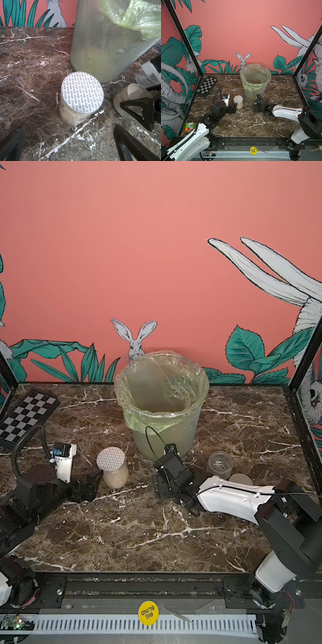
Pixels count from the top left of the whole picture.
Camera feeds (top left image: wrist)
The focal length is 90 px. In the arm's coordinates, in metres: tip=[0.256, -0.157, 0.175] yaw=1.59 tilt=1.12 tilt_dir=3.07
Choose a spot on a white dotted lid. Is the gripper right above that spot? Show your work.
White dotted lid: pixel (82, 91)
Going straight down, the gripper lands at: (56, 141)
Offset right in the image ≈ 0.033 m
Offset up in the image ≈ 0.064 m
Image right, in the arm's axes = (cos(yaw), sin(yaw)) = (cos(1.59), sin(1.59)) = (-0.019, 1.000)
Image up, in the arm's axes = (-sin(yaw), cos(yaw)) = (-1.000, -0.019)
Move = offset right × image right + offset up × image up = 0.033 × (-0.019, 1.000) + 0.064 × (-1.000, -0.019) = (-0.065, 0.032) m
New position = tip + move = (0.256, -0.157) + (-0.065, 0.032) = (0.191, -0.125) m
Length of the move = √((-0.065)² + 0.032²) = 0.072 m
Lined up (within 0.02 m)? 0.072 ≥ 0.02, so no
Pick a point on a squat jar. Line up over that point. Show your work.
Squat jar: pixel (133, 96)
Going straight down, the gripper lands at: (56, 141)
Offset right in the image ≈ 0.189 m
Offset up in the image ≈ 0.089 m
Image right, in the arm's axes = (cos(yaw), sin(yaw)) = (cos(1.59), sin(1.59)) = (-0.019, 1.000)
Image up, in the arm's axes = (-sin(yaw), cos(yaw)) = (-1.000, -0.019)
Move = offset right × image right + offset up × image up = 0.189 × (-0.019, 1.000) + 0.089 × (-1.000, -0.019) = (-0.093, 0.187) m
New position = tip + move = (0.256, -0.157) + (-0.093, 0.187) = (0.163, 0.030) m
Length of the move = √((-0.093)² + 0.187²) = 0.209 m
Lined up to begin with (within 0.02 m)? 0.209 ≥ 0.02, so no
